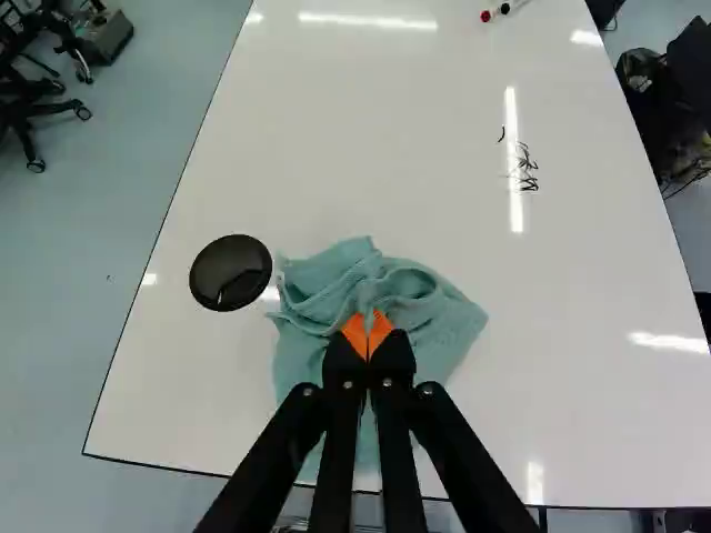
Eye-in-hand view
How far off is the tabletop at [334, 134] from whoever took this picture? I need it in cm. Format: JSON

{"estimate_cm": 35.1}

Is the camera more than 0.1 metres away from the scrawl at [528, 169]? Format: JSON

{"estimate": true}

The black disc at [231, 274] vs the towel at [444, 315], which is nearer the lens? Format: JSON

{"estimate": "towel"}

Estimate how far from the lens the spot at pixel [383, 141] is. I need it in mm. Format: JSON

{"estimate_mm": 347}

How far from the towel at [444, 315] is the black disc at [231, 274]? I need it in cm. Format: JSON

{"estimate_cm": 22.4}

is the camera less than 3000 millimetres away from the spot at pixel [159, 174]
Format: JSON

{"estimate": true}

